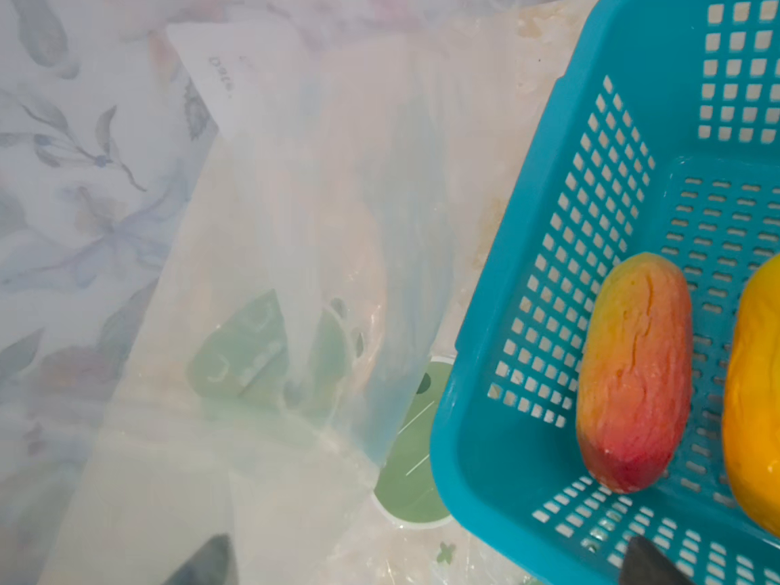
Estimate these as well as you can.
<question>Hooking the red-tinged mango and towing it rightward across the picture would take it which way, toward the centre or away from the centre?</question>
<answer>away from the centre</answer>
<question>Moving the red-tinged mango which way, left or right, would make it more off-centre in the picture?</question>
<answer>right</answer>
